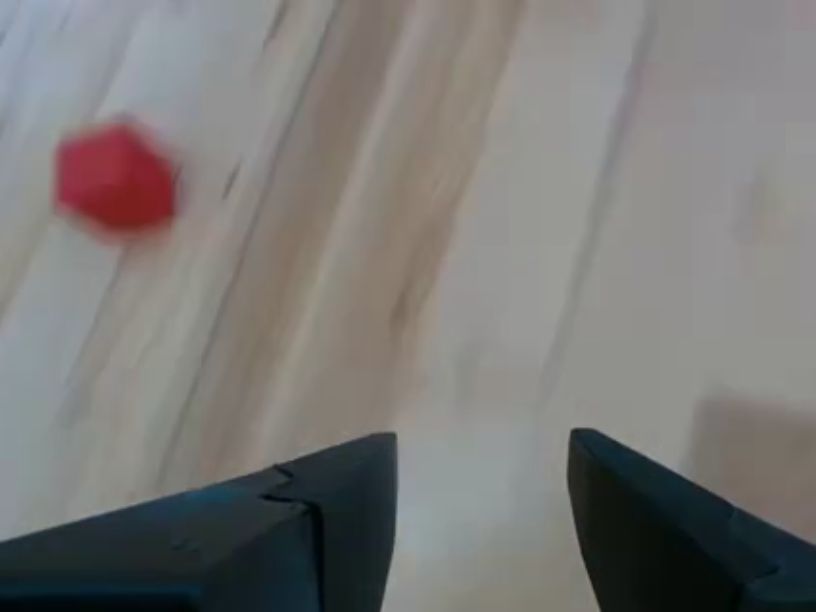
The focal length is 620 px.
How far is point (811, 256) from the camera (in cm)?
18.1
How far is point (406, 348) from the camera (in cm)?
20.6
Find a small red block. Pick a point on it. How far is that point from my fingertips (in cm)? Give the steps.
Where the fingertips would meet: at (480, 460), depth ≈ 11.0 cm
Small red block: at (116, 173), depth ≈ 22.1 cm
Forward = object depth - fingertip depth = 22.1 - 11.0 = 11.1 cm
Right of the fingertips ≈ -12.0 cm
Down from the fingertips ≈ -8.3 cm
Distance = sqrt(forward^2 + right^2 + down^2) = sqrt(11.1^2 + (-12.0)^2 + (-8.3)^2) = 18.3 cm
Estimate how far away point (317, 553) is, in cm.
6.4
